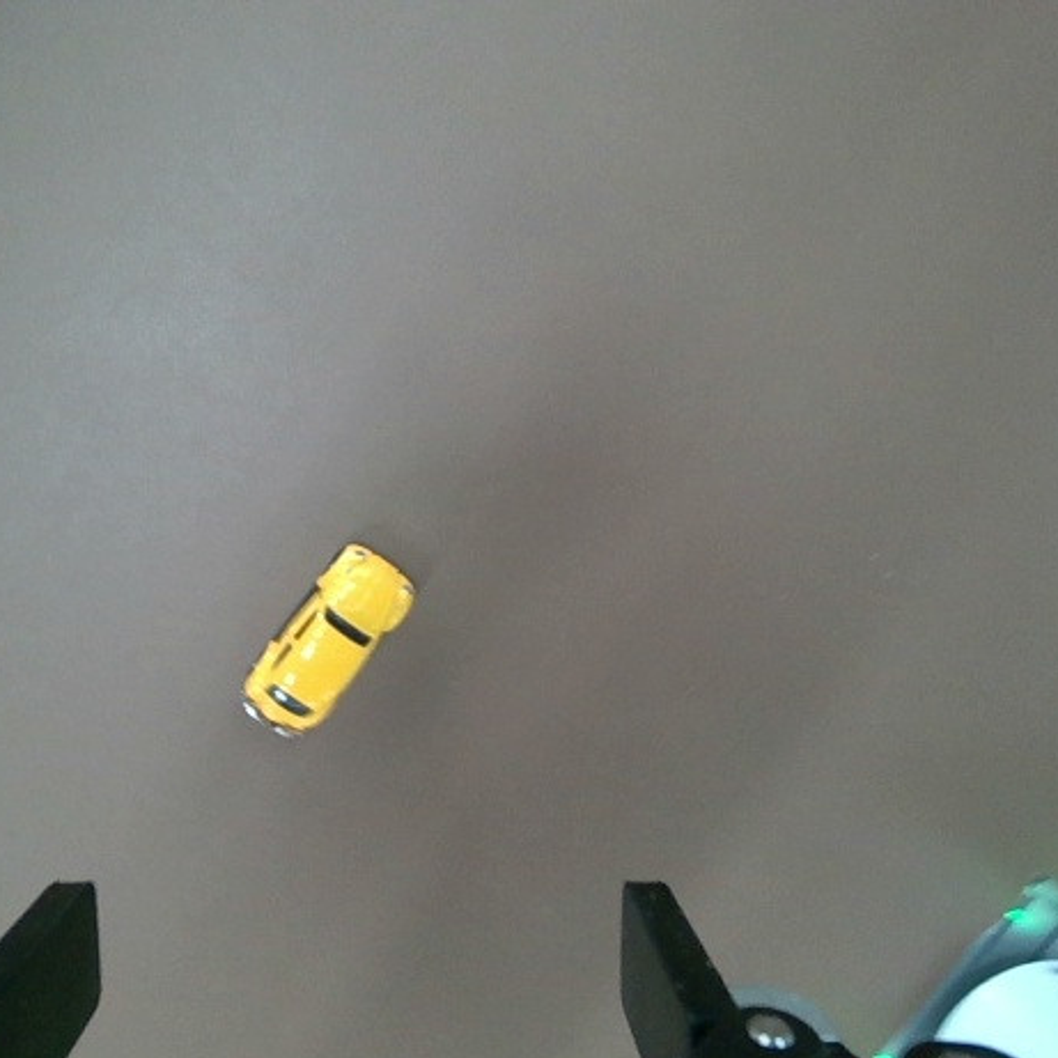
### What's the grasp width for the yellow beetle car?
I'd estimate 4.6 cm.

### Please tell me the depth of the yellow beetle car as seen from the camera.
45.6 cm or so.

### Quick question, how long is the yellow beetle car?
I'd say 10.8 cm.

